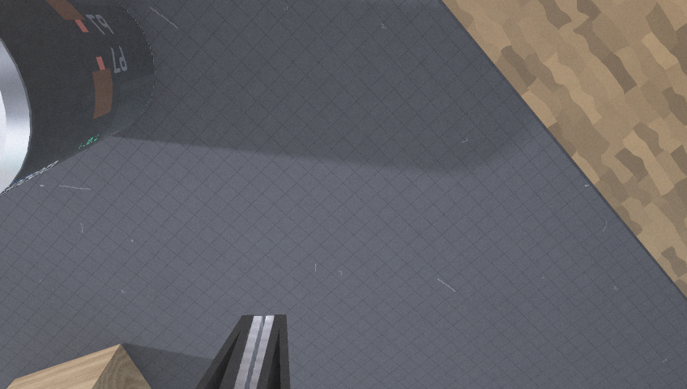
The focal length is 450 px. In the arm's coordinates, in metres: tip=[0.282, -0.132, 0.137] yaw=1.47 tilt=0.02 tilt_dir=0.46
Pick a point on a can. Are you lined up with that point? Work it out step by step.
Can: pixel (66, 81)
Going straight down, the gripper lands at: (305, 144)
Offset right in the picture: about -0.073 m
Offset up in the picture: about 0.045 m
Picture right, in the arm's axes = (cos(yaw), sin(yaw)) = (cos(1.47), sin(1.47)) = (0.101, 0.995)
Picture up, in the arm's axes = (-sin(yaw), cos(yaw)) = (-0.995, 0.101)
Move = offset right * picture right + offset up * picture up = -0.073 * (0.101, 0.995) + 0.045 * (-0.995, 0.101) = (-0.052, -0.068) m
Target = tip + move = (0.282, -0.132) + (-0.052, -0.068) = (0.230, -0.200) m
Length of the move = sqrt((-0.052)^2 + (-0.068)^2) = 0.086 m
Lined up (within 0.02 m)? 0.086 >= 0.02, so no
